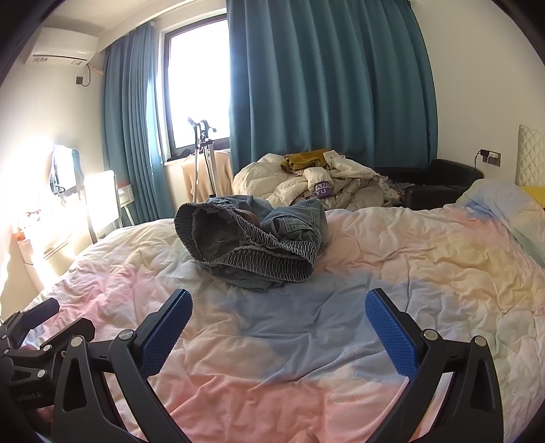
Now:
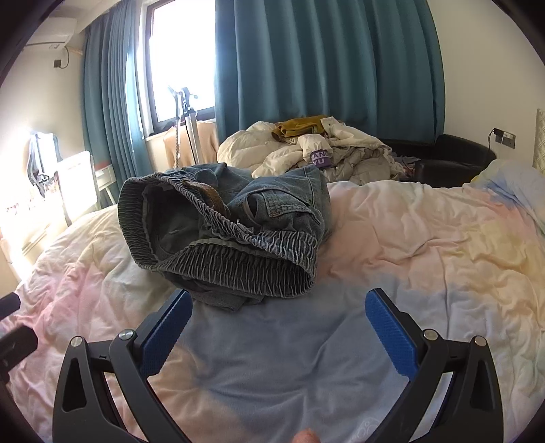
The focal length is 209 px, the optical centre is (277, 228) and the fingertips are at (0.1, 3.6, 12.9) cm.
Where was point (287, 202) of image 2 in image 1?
[297, 223]
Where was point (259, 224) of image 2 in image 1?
[280, 236]
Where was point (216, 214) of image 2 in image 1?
[257, 229]
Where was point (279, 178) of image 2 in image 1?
[291, 208]
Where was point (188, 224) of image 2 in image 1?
[230, 237]
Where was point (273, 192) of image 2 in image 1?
[288, 217]
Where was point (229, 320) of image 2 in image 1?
[260, 296]
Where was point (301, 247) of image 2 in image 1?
[306, 249]
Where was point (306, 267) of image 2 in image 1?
[309, 260]
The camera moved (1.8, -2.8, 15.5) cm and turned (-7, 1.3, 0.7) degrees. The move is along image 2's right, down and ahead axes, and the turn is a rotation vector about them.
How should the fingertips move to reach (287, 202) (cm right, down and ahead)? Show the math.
Match in image 1: (297, 223)
Lens distortion: small
With the camera's turn undone = (297, 223) rotated by (7, -1.3, -0.7) degrees = (292, 197)
Shift in x = 292 − 287 = 5 px, too small to triangulate
Estimated depth ≈ 24.2 cm
Right of the camera = (x − centre x) × depth / focal length = (287 − 277) × 24.2 / 209 = 1.2 cm
Down from the camera = (y − centre y) × depth / focal length = (202 − 228) × 24.2 / 209 = -3.0 cm
Offset = (right, down, depth) − fingertips = (1.2, -3.0, 24.2) − (0.1, 3.6, 12.9) = (1.1, -6.6, 11.3) cm
Would closing now pinch that exact spot? no
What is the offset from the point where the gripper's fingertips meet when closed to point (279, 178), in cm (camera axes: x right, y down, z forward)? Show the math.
Match in image 1: (291, 208)
Lens distortion: small
With the camera's turn undone = (291, 208) rotated by (7, -1.3, -0.7) degrees = (286, 182)
Shift in x = 286 − 279 = 7 px, too small to triangulate
Estimated depth ≈ 31.1 cm
Right of the camera ≈ 0.3 cm
Down from the camera ≈ -7.6 cm
Offset = (right, down, depth) − fingertips = (0.3, -7.6, 31.1) − (0.1, 3.6, 12.9) = (0.2, -11.2, 18.2) cm
Would closing now pinch that exact spot? no
